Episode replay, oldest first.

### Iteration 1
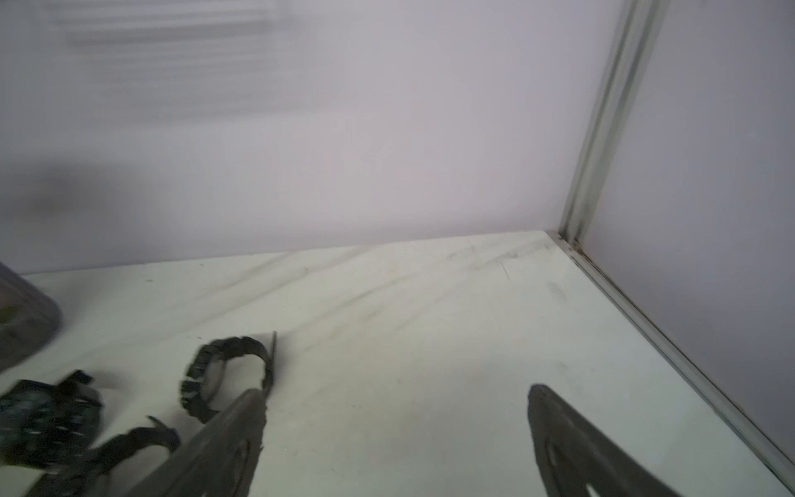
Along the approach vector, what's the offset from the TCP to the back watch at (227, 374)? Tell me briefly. About 140 mm, forward only.

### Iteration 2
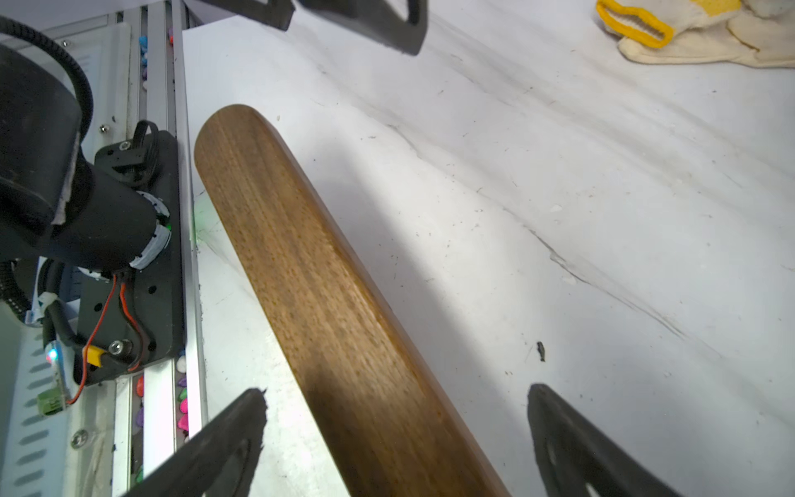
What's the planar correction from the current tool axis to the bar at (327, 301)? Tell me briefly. Shift it 29 mm left and 12 mm up.
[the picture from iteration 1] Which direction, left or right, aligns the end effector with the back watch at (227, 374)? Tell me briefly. Confirmed: left.
